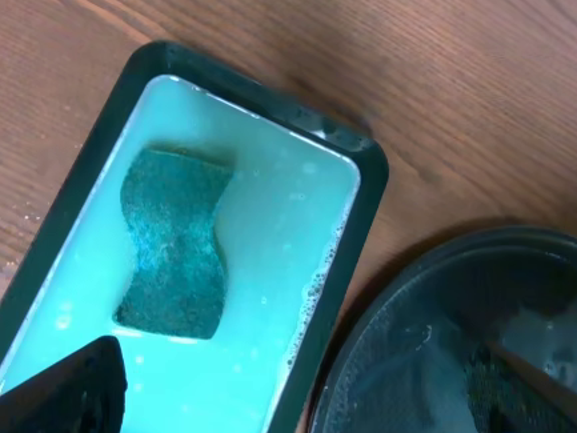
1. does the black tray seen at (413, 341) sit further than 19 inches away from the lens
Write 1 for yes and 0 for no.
0
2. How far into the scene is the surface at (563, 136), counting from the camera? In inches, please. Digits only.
15.3
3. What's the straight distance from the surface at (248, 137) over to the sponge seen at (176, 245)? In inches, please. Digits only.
3.7
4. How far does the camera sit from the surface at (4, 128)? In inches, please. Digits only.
11.3
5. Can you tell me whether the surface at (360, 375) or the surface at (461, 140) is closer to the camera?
surface at (360, 375)
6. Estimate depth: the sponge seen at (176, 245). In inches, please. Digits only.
10.9
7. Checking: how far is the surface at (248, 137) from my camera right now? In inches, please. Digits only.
12.4
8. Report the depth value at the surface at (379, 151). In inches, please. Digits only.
12.4
